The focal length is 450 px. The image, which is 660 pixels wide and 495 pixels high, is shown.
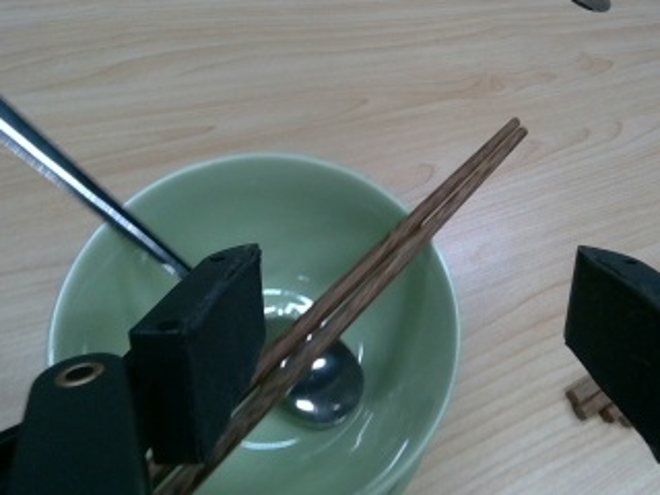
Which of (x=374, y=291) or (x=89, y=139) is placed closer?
(x=374, y=291)

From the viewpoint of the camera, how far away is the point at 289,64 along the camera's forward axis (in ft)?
0.983

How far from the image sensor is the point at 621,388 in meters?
0.077

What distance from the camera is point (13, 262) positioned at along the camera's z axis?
211mm

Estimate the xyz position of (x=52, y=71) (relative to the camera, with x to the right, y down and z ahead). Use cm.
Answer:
(-15.7, -10.1, 27.0)

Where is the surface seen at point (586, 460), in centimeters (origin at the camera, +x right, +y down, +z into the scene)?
(11.7, 9.7, 19.2)

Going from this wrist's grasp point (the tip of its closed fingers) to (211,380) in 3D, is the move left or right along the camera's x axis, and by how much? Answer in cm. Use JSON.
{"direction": "left", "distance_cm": 3.9}

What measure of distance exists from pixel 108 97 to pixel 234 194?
144 mm

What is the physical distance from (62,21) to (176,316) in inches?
11.88

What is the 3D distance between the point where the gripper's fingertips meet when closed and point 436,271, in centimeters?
4.5

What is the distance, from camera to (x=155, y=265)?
0.547ft

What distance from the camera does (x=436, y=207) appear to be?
6.26 inches

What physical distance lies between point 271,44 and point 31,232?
18.5 cm

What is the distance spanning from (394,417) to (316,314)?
5.6 centimetres

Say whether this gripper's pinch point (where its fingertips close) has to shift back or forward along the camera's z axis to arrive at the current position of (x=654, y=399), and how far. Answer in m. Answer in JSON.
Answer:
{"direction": "back", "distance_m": 0.043}

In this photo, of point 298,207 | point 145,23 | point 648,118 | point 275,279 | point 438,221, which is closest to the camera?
point 438,221

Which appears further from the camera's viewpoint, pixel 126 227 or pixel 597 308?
pixel 126 227

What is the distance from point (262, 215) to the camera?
18.2 cm

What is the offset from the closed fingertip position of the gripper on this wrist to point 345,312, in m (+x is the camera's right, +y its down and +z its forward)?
(-0.015, 0.012, 0.022)

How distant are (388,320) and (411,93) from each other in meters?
0.183

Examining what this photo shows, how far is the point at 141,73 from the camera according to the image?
0.278 metres

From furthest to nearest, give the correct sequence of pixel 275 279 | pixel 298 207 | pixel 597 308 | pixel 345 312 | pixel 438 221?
pixel 275 279 > pixel 298 207 > pixel 438 221 > pixel 345 312 > pixel 597 308

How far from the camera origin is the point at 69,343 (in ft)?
0.433

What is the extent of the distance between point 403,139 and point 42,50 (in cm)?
21.9

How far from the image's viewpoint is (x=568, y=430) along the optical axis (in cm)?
19.8

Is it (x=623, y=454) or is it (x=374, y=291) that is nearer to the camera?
(x=374, y=291)

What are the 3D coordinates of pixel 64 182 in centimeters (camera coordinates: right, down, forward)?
(-7.8, -1.9, 14.0)
